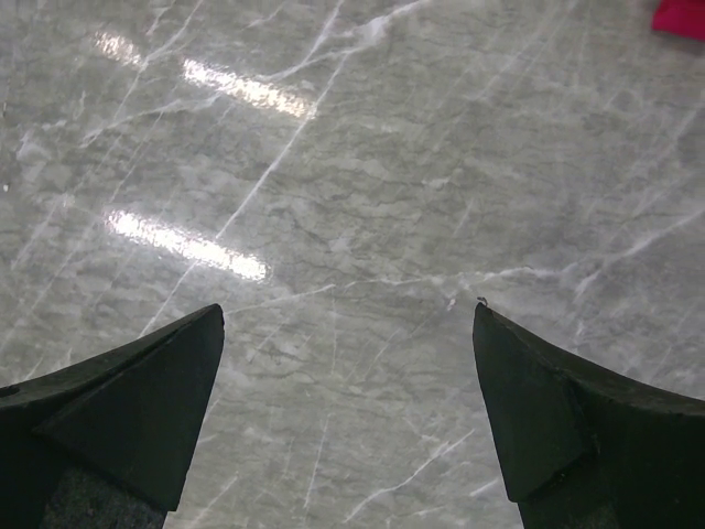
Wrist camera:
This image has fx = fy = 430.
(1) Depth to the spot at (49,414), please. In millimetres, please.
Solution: About 68 millimetres from the camera.
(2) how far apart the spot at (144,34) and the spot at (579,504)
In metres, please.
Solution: About 0.333 metres, straight-line.
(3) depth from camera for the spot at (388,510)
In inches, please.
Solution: Approximately 13.5 inches.
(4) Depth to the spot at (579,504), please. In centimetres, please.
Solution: Maybe 7.7 centimetres.
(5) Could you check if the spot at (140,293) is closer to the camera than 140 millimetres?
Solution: no
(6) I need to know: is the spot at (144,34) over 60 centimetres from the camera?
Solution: no
